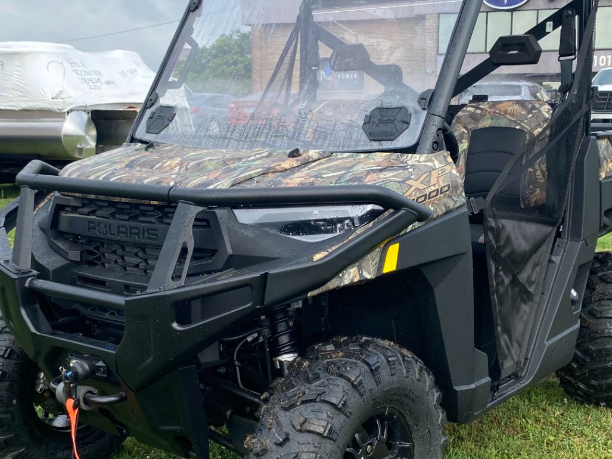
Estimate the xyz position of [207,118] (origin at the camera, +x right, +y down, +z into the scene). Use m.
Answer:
(-0.41, -0.46, 3.53)

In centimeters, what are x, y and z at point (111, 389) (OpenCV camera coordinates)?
(-65, 53, 282)

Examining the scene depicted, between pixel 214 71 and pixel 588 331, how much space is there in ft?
7.62

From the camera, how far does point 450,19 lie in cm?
317

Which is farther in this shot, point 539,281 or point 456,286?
point 539,281

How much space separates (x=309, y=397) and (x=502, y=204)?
132 centimetres

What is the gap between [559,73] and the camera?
3.93 meters

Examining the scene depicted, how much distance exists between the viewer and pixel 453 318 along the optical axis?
3046 mm

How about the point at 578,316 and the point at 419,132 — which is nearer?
the point at 419,132

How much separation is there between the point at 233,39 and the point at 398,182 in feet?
4.18

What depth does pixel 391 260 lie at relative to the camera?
8.90 feet

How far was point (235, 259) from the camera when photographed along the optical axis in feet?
8.71

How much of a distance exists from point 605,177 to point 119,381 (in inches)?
104

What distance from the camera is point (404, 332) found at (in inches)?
125

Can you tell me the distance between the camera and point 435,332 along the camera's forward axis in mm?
3029

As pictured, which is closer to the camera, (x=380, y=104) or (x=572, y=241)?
(x=380, y=104)

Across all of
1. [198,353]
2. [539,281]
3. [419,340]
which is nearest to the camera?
[198,353]

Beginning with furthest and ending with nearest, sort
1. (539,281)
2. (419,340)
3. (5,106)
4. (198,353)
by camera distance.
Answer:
(5,106) > (539,281) > (419,340) > (198,353)

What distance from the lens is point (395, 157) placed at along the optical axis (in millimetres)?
2932

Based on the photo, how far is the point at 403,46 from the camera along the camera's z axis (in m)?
3.23

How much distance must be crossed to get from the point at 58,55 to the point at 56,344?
11.4m

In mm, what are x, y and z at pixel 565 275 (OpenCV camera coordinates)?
(1199, 210, 3808)

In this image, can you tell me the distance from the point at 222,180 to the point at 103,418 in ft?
3.31
